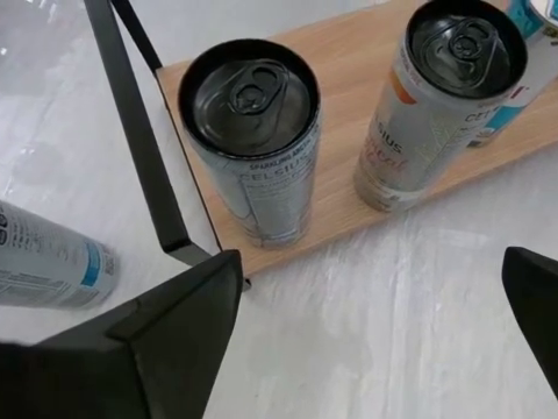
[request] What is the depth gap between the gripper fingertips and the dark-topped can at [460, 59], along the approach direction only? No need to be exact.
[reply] approx. 8 centimetres
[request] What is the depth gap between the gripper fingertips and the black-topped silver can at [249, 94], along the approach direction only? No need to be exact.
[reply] approx. 6 centimetres
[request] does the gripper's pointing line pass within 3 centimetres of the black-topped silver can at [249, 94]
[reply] no
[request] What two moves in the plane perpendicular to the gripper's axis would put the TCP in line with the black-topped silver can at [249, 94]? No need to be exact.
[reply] left 4 centimetres / up 5 centimetres
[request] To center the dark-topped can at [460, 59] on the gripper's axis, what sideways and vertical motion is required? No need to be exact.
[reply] right 4 centimetres / up 6 centimetres
